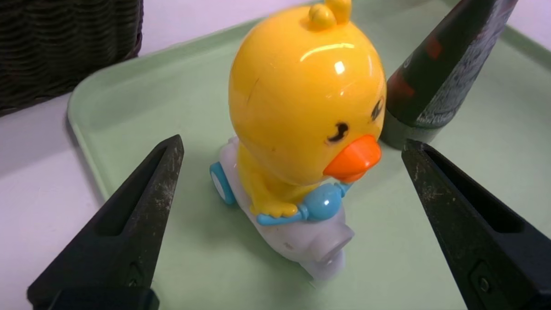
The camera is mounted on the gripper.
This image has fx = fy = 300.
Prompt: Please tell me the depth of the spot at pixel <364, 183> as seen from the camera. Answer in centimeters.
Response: ~19 cm

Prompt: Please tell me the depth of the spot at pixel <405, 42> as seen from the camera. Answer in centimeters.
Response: ~28 cm

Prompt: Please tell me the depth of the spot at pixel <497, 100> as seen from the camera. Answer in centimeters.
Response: ~25 cm

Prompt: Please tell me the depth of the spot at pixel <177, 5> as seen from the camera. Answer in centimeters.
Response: ~28 cm

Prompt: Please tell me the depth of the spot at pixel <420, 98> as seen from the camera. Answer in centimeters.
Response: ~17 cm

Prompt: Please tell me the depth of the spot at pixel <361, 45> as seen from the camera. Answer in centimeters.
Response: ~8 cm

